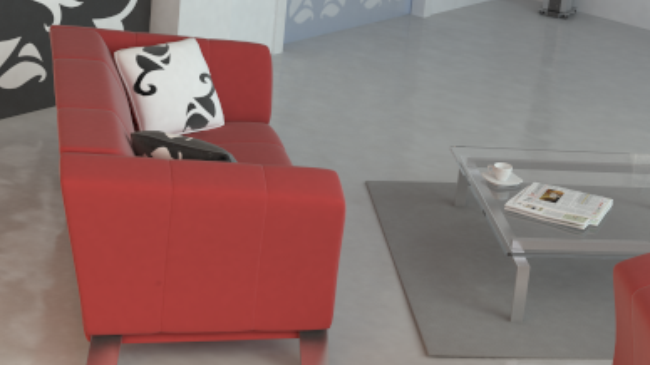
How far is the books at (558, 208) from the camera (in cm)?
601.0
